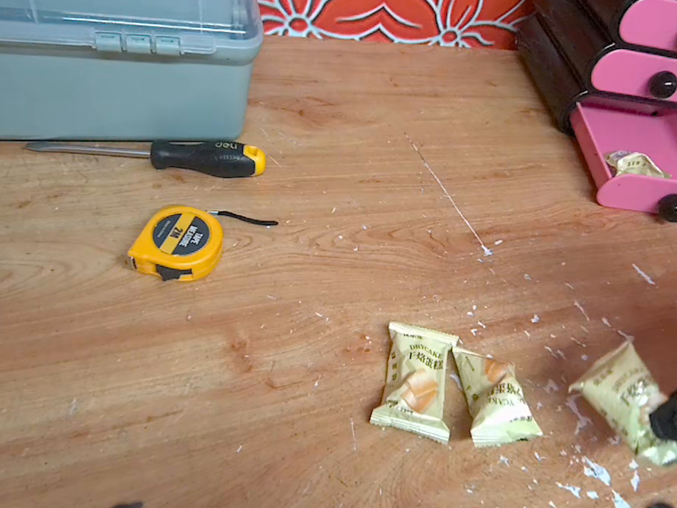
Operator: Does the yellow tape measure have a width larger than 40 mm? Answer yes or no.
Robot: Yes.
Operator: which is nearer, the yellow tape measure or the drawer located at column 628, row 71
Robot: The yellow tape measure.
